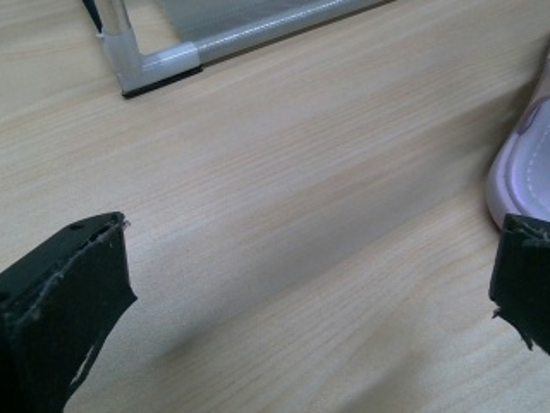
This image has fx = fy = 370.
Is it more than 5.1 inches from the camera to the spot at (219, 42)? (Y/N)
Y.

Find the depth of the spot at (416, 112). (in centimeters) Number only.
16.5

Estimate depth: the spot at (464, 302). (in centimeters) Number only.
12.3

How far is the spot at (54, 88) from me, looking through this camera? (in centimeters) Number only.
16.6

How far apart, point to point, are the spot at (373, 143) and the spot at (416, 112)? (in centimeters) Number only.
2.8

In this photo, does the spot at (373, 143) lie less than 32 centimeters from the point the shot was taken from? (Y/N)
Y.

